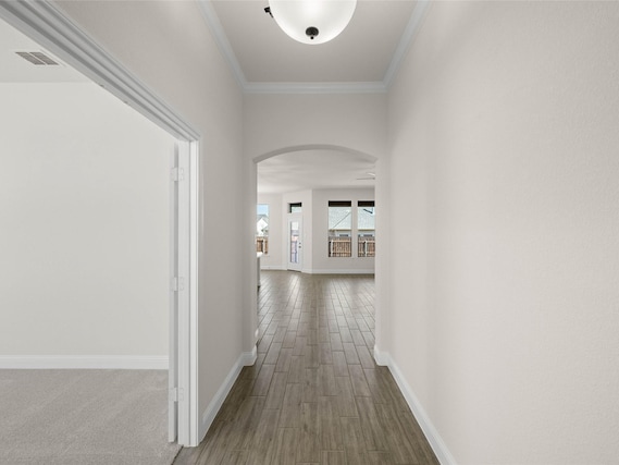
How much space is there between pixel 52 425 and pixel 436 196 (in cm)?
321

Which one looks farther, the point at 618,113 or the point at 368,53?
the point at 368,53

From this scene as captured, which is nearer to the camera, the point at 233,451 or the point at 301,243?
the point at 233,451

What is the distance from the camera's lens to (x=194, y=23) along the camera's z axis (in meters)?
2.08

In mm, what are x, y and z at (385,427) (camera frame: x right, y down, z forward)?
(564, 1440, 2256)

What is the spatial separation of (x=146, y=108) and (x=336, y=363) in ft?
9.68

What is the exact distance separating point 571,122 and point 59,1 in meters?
1.64

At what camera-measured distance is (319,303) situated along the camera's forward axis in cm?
631

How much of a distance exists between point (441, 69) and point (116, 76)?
179cm

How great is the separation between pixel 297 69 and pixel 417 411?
10.6 feet

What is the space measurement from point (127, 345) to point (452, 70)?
378 cm

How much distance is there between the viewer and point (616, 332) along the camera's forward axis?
0.81 meters

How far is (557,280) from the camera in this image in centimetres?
100

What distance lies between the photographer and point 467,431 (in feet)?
5.21

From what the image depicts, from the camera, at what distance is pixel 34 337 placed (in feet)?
10.6

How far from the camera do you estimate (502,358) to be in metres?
1.30

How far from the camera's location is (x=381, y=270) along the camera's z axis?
3316 mm

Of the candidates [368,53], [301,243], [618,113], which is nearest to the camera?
[618,113]

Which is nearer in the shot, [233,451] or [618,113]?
[618,113]

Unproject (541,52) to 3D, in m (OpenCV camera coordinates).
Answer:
(0.81, -0.63, 1.07)

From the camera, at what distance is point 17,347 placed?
10.6ft

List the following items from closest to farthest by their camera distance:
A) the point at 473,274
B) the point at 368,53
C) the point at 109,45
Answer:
1. the point at 109,45
2. the point at 473,274
3. the point at 368,53

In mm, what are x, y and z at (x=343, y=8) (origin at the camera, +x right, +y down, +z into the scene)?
(156, -1029, 1406)
